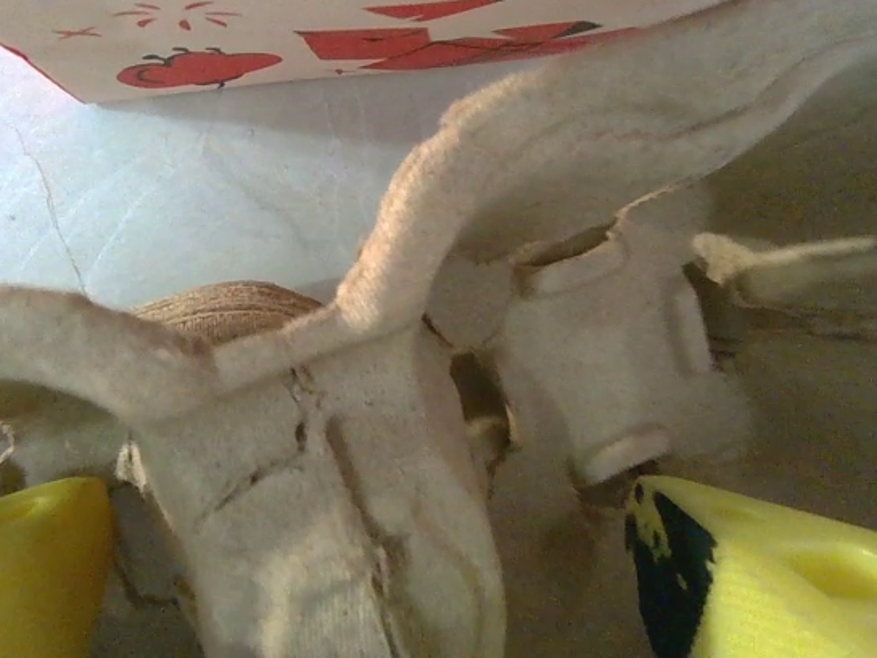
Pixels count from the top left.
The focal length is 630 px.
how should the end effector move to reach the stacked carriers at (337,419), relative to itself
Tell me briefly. Estimate: 0.2 inches to the left, 1.1 inches up and 0.6 inches back.
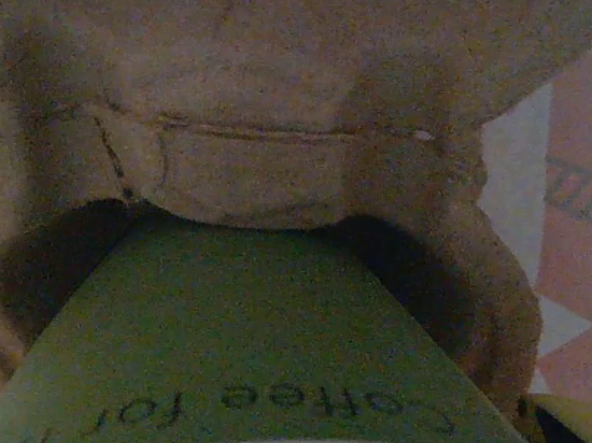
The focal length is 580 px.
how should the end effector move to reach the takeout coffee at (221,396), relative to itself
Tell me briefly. Estimate: 0.2 inches to the left, 1.3 inches up and 1.0 inches back.
